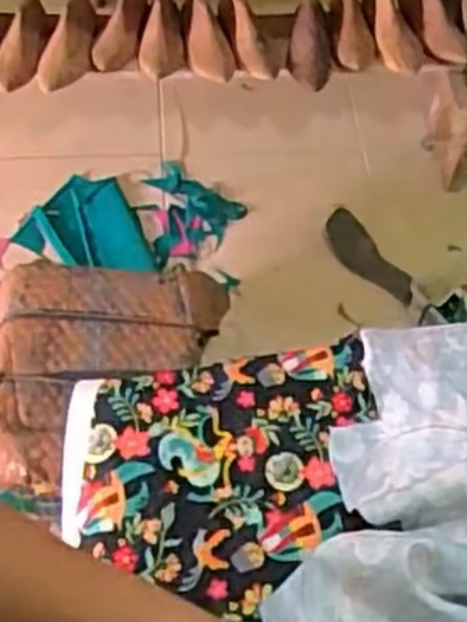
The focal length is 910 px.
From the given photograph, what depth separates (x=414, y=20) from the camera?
5.548ft

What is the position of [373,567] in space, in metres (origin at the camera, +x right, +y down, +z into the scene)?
(0.085, 0.154, 0.574)

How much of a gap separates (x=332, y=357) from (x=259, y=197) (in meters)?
1.116

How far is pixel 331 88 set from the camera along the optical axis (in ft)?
5.967

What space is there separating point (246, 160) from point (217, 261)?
0.839ft

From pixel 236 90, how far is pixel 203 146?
0.473 feet

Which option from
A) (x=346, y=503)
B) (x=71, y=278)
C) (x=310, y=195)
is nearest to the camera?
(x=346, y=503)

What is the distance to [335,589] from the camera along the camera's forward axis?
23.11 inches

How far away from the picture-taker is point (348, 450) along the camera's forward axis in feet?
2.203

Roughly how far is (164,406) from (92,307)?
61.0 cm

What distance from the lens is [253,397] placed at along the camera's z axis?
2.254 ft

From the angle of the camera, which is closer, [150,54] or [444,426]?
[444,426]

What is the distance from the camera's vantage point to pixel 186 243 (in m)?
1.715

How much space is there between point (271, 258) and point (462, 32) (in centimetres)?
54.8

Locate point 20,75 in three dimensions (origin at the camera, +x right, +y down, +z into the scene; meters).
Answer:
(-0.379, -0.418, 1.600)

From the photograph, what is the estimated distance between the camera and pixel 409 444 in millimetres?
671

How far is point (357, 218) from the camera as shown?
174.3 centimetres

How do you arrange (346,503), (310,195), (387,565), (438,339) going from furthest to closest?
(310,195) > (438,339) > (346,503) > (387,565)

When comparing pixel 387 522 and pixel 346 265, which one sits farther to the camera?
pixel 346 265

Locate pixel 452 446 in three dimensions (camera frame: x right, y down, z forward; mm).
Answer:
(156, 96, 663)

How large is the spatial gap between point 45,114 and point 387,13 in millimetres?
705

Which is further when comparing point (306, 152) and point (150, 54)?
point (306, 152)

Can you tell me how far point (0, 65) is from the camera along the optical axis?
5.243ft
